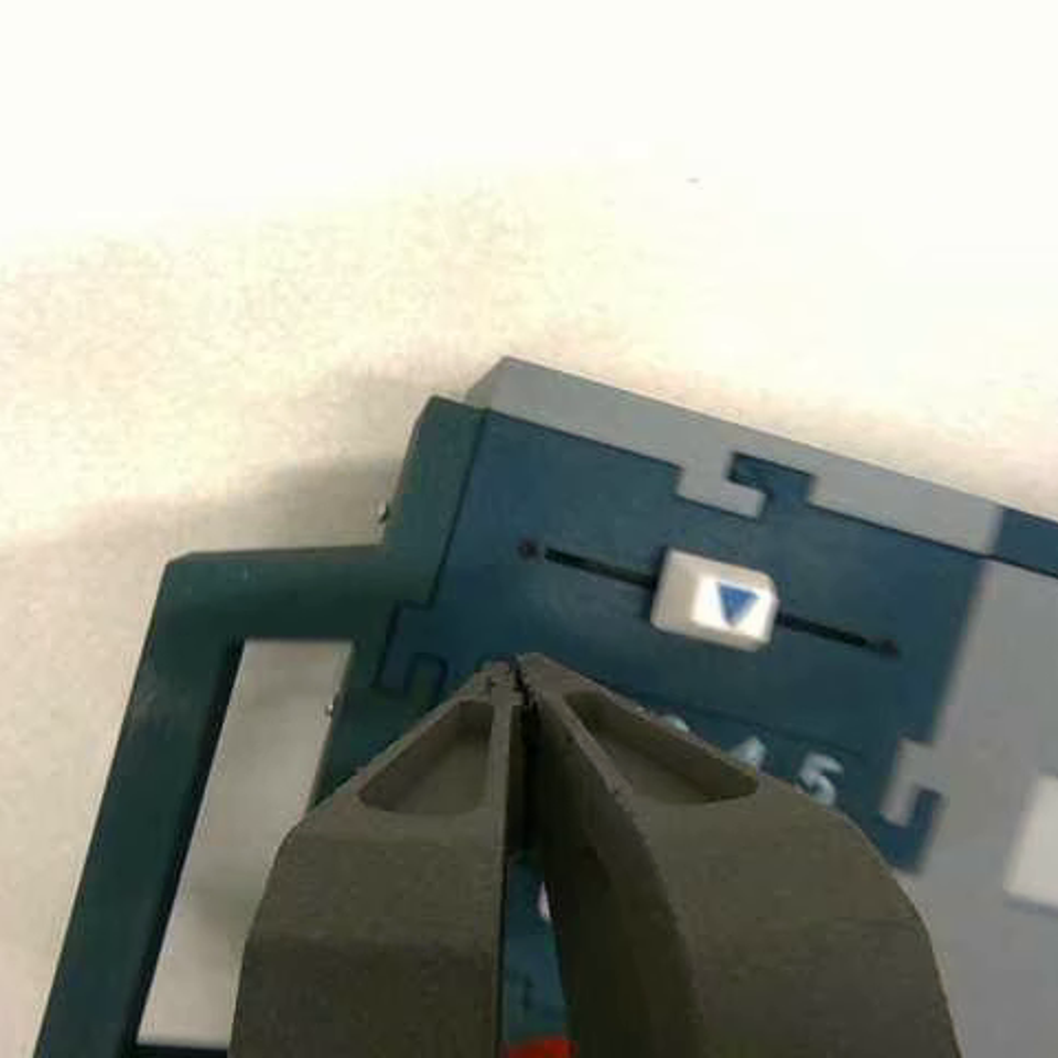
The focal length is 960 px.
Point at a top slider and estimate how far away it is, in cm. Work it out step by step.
Pixel: (713, 605)
Edge pixels: (655, 587), (775, 617)
Size in the image = sqrt((775 - 655)^2 + (617 - 587)^2) = 124 px
True size: about 2.3 cm
Depth = focal length * true size / size in the image = 960 * 2.3 / 124 = 17.8 cm
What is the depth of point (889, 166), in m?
0.258
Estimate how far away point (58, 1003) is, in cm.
16.9
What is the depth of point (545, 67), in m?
0.248
